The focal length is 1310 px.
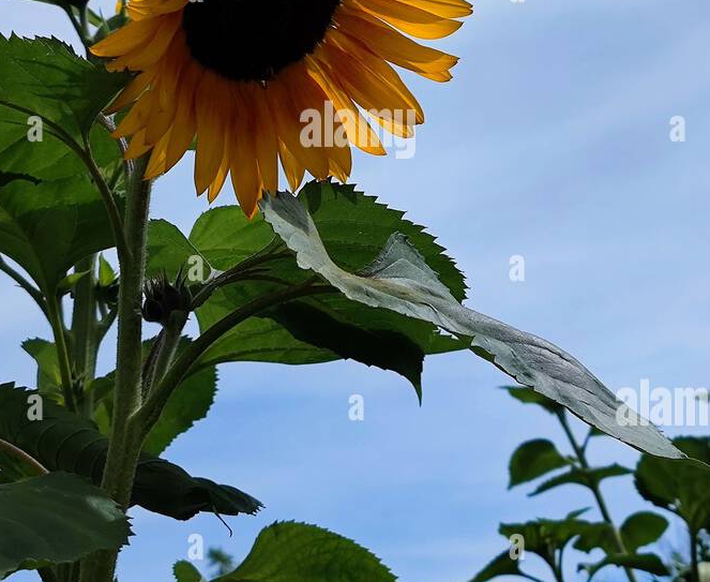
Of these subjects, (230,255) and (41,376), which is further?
(41,376)

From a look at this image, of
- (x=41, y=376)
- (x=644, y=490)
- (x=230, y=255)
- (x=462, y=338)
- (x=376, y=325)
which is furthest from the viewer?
(x=644, y=490)

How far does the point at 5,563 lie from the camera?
86 centimetres

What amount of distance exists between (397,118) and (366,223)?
13 centimetres

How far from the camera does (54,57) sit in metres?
1.07

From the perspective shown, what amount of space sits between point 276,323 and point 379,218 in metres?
0.14

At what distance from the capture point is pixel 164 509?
3.67ft

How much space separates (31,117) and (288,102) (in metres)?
0.27

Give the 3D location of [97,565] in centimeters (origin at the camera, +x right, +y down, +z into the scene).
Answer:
(-21, 22, 107)

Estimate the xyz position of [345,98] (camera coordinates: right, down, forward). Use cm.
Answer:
(-1, -19, 130)

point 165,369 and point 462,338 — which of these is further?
point 165,369

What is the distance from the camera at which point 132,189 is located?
1.16 m

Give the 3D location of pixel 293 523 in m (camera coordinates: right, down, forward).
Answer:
(-0.06, 0.21, 1.24)

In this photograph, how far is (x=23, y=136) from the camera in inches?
44.6

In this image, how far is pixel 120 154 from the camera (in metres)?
1.24

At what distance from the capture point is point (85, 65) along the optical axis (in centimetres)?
108

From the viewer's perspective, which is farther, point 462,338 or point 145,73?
point 145,73

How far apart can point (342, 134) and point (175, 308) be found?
9.3 inches

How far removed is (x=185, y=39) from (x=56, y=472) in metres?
0.41

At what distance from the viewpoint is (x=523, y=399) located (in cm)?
300

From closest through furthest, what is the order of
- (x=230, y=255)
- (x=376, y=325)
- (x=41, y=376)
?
1. (x=376, y=325)
2. (x=230, y=255)
3. (x=41, y=376)

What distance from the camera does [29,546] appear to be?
0.87 m

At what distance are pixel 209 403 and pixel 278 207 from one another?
54 cm
